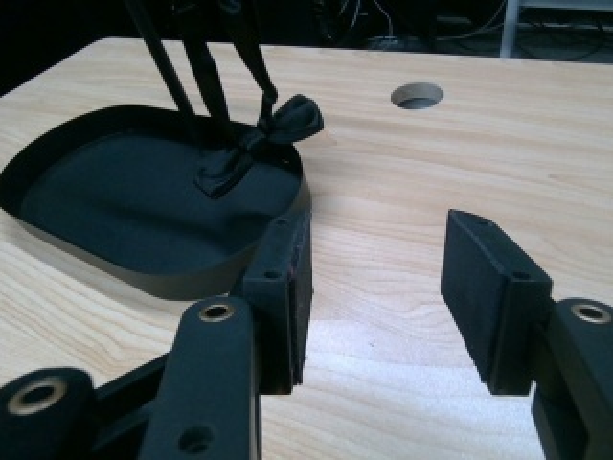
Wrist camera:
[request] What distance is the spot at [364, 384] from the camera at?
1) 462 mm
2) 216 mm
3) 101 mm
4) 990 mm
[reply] 2
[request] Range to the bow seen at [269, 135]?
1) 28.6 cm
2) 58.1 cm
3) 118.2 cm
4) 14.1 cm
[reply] 1
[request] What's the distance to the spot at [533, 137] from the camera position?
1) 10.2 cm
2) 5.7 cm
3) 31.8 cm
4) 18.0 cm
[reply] 3
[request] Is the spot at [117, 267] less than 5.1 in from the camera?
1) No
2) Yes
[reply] 1
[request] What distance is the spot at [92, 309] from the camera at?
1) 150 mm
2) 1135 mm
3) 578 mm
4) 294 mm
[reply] 4
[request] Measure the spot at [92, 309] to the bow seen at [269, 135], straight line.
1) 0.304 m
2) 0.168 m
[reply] 2
